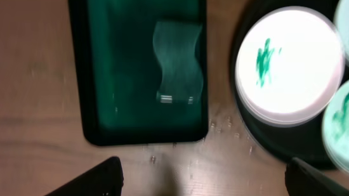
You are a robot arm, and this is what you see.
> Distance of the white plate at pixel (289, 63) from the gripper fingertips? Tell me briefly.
Roughly 308 mm.
